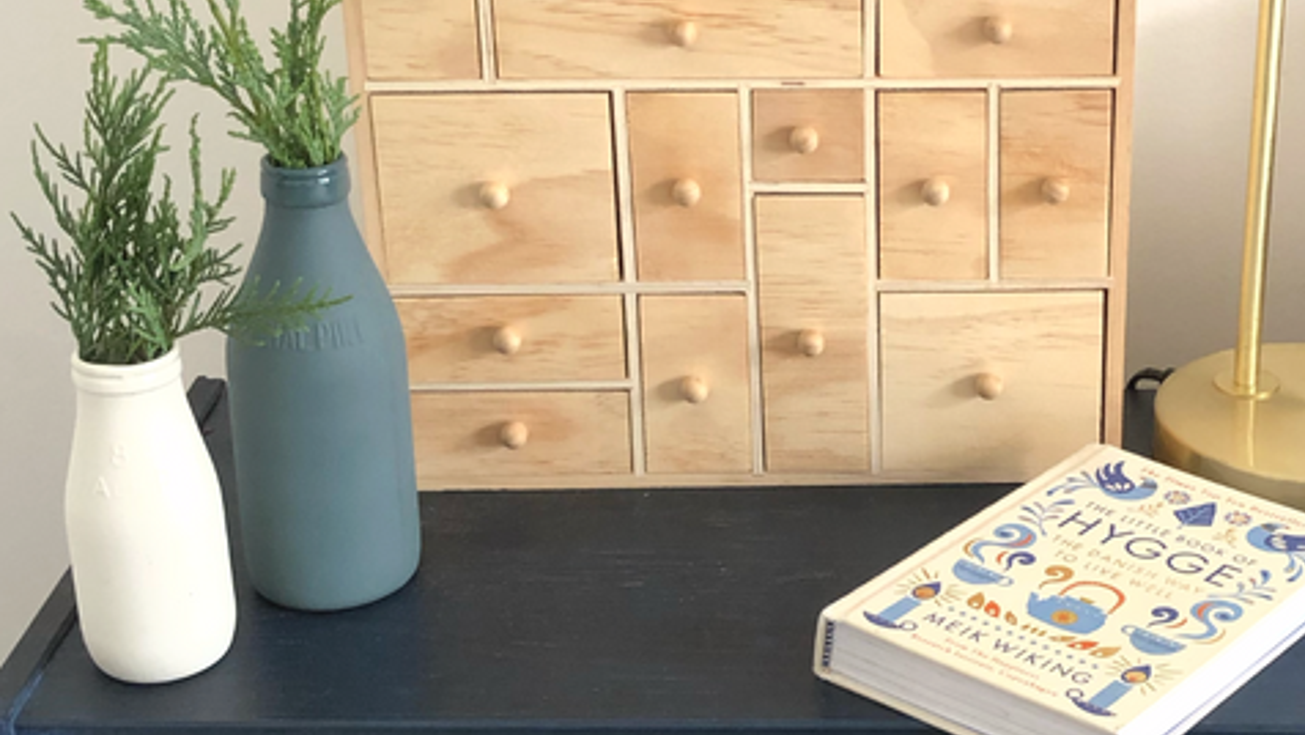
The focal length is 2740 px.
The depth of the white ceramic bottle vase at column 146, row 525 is 1.076 metres.
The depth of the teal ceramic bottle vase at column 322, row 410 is 1.118 metres.
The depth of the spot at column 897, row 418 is 1.221 metres.
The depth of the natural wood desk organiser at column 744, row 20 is 1.172 metres.
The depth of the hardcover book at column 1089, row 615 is 1.078 metres.
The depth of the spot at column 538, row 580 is 1.159 metres.
